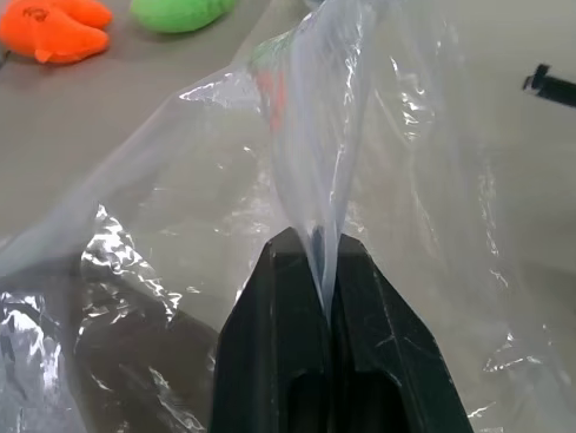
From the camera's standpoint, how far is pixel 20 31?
0.380 meters

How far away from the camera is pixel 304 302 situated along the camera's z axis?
68 millimetres

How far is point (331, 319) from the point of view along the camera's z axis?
69mm

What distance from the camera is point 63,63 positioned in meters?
0.386

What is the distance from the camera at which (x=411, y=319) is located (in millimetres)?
68

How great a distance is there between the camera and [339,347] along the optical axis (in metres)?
0.065

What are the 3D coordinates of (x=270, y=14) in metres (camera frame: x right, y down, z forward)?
(-0.015, -0.164, 0.376)

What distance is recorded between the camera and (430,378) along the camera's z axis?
6.2 centimetres

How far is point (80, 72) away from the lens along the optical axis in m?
0.369

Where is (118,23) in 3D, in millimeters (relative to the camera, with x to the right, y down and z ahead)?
(-156, -178, 419)

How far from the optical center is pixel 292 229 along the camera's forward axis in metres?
0.082

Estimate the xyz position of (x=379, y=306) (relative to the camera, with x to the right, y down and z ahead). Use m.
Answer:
(0.013, 0.013, 0.069)
